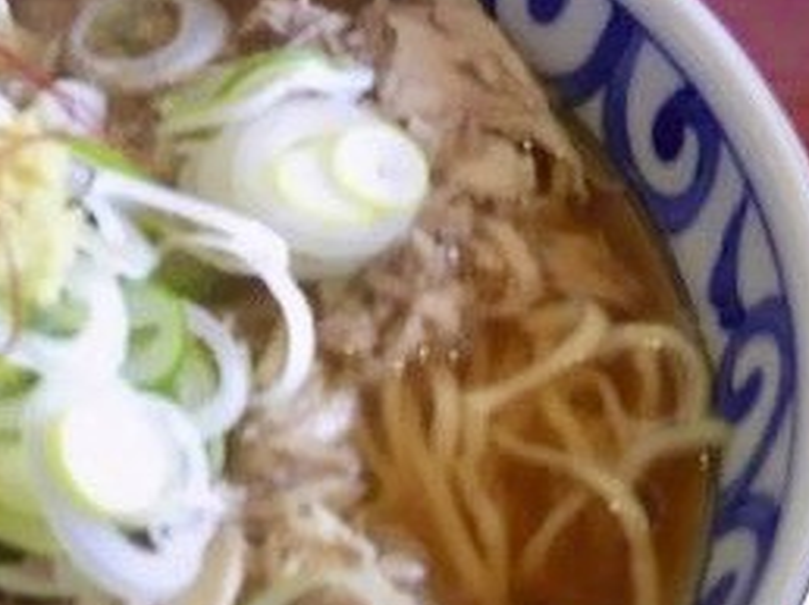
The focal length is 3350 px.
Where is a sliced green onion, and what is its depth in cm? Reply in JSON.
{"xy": [318, 180], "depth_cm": 42.6}
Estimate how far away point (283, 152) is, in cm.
42.7
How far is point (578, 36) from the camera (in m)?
0.435
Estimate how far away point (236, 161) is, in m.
0.427
